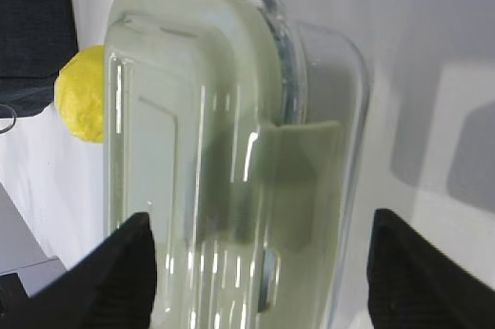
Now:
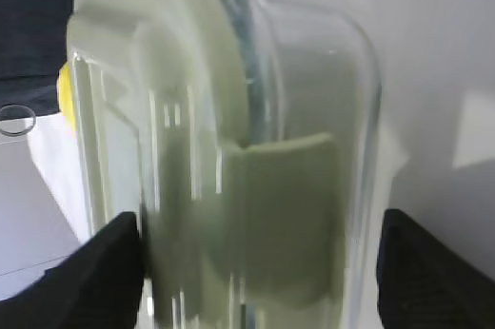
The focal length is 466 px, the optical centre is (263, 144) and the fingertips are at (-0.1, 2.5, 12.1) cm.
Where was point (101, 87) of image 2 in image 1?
[137, 83]
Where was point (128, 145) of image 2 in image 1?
[164, 131]
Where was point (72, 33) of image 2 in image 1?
[114, 38]
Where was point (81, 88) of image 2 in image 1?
[114, 85]
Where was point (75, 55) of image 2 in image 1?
[112, 56]
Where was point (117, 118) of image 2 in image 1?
[154, 109]
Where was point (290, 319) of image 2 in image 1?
[297, 262]
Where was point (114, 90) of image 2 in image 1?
[154, 86]
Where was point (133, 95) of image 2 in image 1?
[178, 88]
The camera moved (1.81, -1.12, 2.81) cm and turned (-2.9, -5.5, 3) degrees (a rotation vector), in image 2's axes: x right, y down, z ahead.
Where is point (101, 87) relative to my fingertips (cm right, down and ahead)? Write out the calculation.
Same point in image 1: (137, 83)
Lens distortion: small
With the camera's turn undone = (137, 83) rotated by (2.9, 5.5, -3) degrees = (180, 66)
Parallax in x = 180 - 101 = 79 px
Pixels from centre = 180 - 263 = -83 px
Depth = (focal length × move right - pixels from centre × move ahead) / parallax = (466 × 1.81 - (-83) × 2.81) / 79 = (843.46 - (-233.23)) / 79 = 1076.69 / 79 = 13.6 cm
Right of the camera = (x - centre x) × depth / focal length = (101 - 263) × 13.6 / 466 = -4.7 cm
Down from the camera = (y - centre y) × depth / focal length = (87 - 144) × 13.6 / 466 = -1.7 cm
From the fingertips = (right, down, depth) - fingertips = (-4.7, -1.7, 13.6) - (-0.1, 2.5, 12.1) = (-4.6, -4.2, 1.5) cm
Would the fingertips close on that exact spot? no
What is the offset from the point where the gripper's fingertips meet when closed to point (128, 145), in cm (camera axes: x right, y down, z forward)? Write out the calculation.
Same point in image 1: (164, 131)
Lens distortion: small
With the camera's turn undone = (164, 131) rotated by (2.9, 5.5, -3) degrees = (209, 112)
Parallax in x = 209 - 128 = 81 px
Pixels from centre = 209 - 263 = -54 px
Depth = (focal length × move right - pixels from centre × move ahead) / parallax = (466 × 1.81 - (-54) × 2.81) / 81 = (843.46 - (-151.74)) / 81 = 995.2 / 81 = 12.3 cm
Right of the camera = (x - centre x) × depth / focal length = (128 - 263) × 12.3 / 466 = -3.6 cm
Down from the camera = (y - centre y) × depth / focal length = (145 - 144) × 12.3 / 466 = 0.0 cm
From the fingertips = (right, down, depth) - fingertips = (-3.6, 0.0, 12.3) - (-0.1, 2.5, 12.1) = (-3.5, -2.5, 0.2) cm
Would the fingertips close on that exact spot? no
